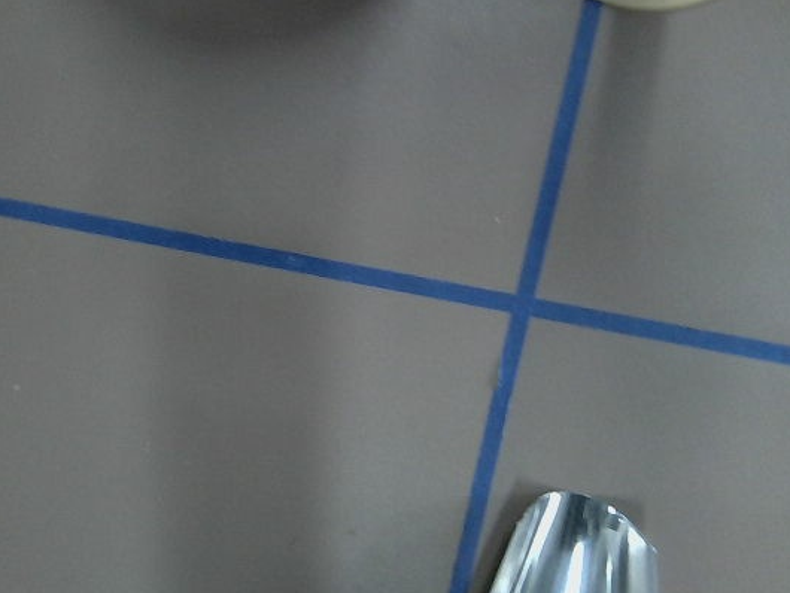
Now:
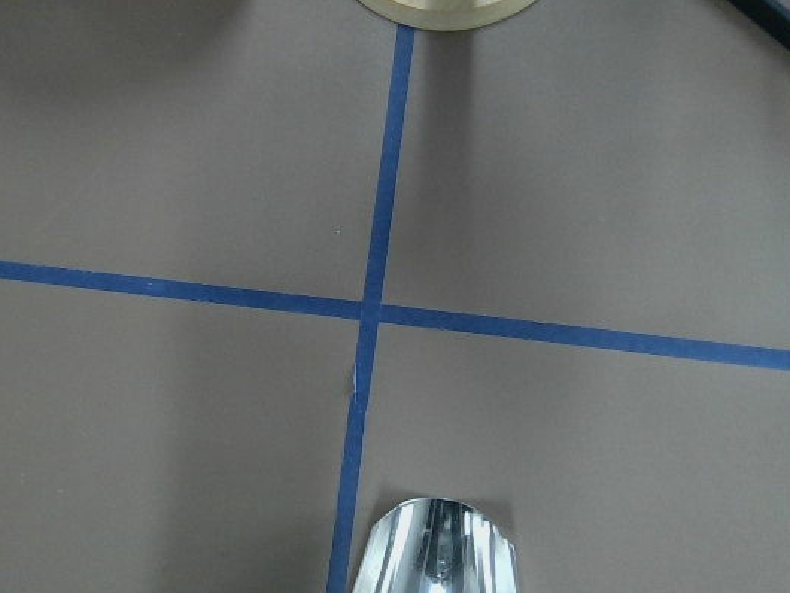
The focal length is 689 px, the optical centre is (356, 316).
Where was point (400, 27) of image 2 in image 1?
[586, 0]
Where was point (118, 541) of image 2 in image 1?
[250, 514]
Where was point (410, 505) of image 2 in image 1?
[556, 498]
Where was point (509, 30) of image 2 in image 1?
[702, 14]
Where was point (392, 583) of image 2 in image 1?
[531, 570]
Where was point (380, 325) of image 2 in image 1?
[532, 319]
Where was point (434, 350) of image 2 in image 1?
[585, 350]
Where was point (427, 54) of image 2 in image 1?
[612, 34]
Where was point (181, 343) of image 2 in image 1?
[323, 322]
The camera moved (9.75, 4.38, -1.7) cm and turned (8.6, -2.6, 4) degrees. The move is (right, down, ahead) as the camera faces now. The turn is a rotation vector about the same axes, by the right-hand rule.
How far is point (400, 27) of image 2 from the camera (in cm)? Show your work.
In image 1: (586, 0)
Lens distortion: small
Corrected for the turn = (586, 0) rotated by (-8.6, 2.6, -4) degrees = (589, 99)
Disparity in x = 589 - 400 = 189 px
Pixels from centre = 589 - 356 = 233 px
Depth = (focal length * move right - pixels from centre * move ahead) / disparity = (689 * 9.75 - 233 * (-1.7)) / 189 = (6717.75 - (-396.1)) / 189 = 7113.85 / 189 = 37.6 cm
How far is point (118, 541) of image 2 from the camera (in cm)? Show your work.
In image 1: (250, 514)
Lens distortion: small
Corrected for the turn = (250, 514) rotated by (-8.6, 2.6, -4) degrees = (295, 637)
Disparity in x = 295 - 118 = 177 px
Pixels from centre = 295 - 356 = -61 px
Depth = (focal length * move right - pixels from centre * move ahead) / disparity = (689 * 9.75 - (-61) * (-1.7)) / 177 = (6717.75 - 103.7) / 177 = 6614.05 / 177 = 37.4 cm
